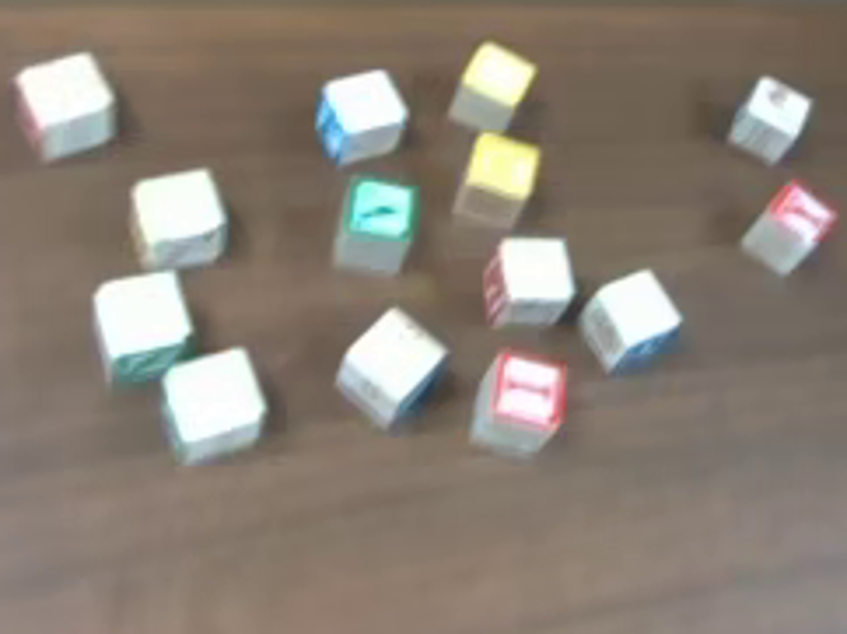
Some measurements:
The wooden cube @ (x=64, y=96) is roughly 1.5 inches across.
